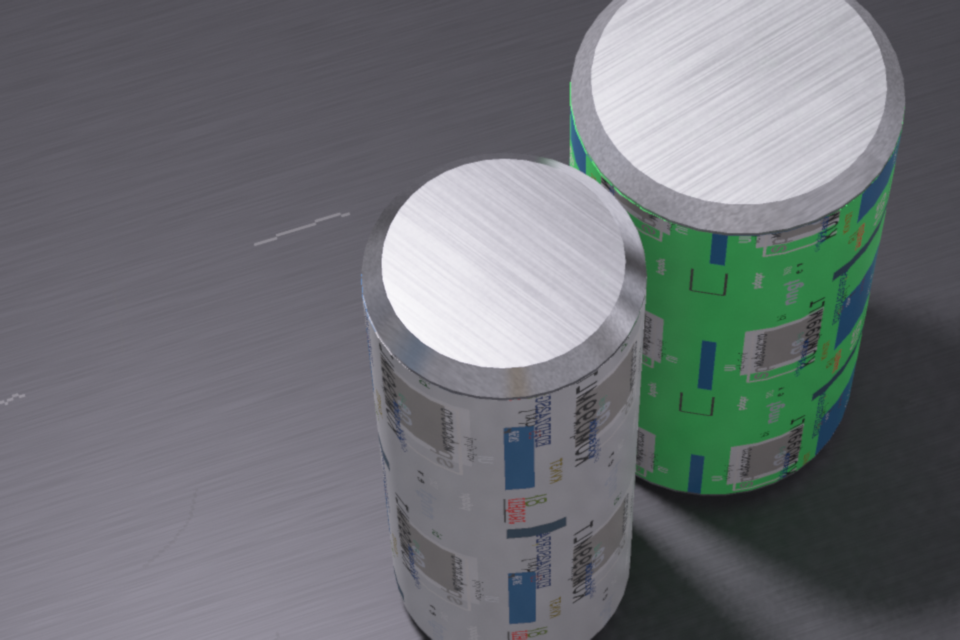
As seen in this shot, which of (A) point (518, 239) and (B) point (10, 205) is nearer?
(A) point (518, 239)

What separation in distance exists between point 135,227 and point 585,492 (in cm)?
17.5

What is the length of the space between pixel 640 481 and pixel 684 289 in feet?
0.309

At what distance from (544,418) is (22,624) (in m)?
0.168

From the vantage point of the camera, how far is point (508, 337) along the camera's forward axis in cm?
50.9

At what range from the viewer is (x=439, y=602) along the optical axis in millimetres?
597

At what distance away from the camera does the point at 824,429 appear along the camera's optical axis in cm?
63.2

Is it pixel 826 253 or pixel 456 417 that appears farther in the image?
pixel 826 253

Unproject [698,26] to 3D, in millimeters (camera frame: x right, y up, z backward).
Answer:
(43, 58, -557)

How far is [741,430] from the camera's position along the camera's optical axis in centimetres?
60.9

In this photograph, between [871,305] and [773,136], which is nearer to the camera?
[773,136]

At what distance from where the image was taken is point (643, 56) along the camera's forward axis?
21.79 inches

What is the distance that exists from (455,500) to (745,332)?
2.80 inches

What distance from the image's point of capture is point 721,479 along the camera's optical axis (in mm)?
629

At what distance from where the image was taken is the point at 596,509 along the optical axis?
56.2 centimetres

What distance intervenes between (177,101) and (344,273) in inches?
2.61

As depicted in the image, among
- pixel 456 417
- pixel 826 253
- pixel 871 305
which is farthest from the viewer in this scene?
pixel 871 305

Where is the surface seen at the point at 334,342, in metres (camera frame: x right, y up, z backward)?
(-0.034, -0.005, -0.663)

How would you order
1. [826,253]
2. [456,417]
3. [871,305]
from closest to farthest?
[456,417] < [826,253] < [871,305]

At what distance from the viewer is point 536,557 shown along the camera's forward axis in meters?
0.568

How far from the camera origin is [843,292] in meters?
0.575

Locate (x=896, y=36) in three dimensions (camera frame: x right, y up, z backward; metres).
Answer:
(0.105, 0.071, -0.703)

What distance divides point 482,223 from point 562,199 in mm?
16
